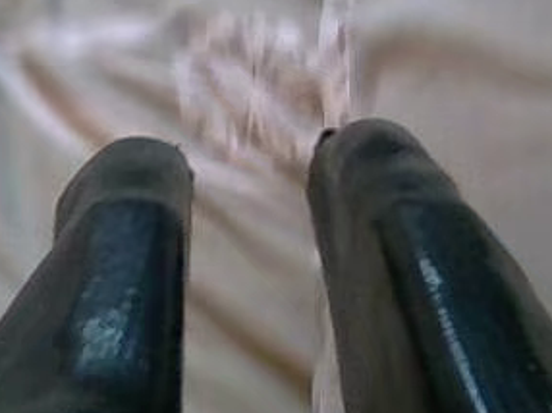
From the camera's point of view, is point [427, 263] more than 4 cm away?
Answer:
Yes.
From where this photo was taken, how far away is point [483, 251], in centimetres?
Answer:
It's about 6.9 cm away.
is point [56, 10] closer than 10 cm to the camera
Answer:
No.
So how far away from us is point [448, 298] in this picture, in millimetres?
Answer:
It's about 64 mm away.
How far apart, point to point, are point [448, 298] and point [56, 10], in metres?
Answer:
About 0.220 m.
